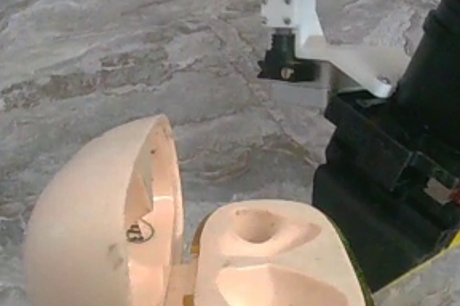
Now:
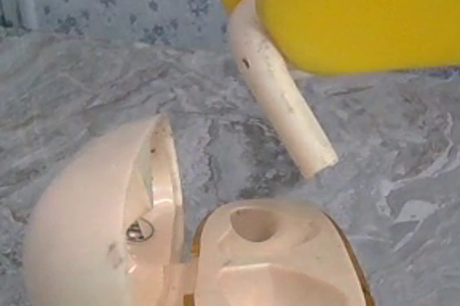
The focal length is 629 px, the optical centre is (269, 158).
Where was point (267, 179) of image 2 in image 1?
hidden
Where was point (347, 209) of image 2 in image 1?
out of view
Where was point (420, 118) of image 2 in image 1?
out of view
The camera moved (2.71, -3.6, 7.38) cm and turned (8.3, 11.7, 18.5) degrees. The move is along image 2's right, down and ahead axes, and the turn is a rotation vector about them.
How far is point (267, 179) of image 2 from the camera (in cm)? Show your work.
Match in image 1: hidden, so can't triangulate
Depth by eye: about 45.0 cm
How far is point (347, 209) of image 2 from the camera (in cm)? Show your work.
Match in image 1: out of view, so can't triangulate
Depth by eye: about 41.9 cm
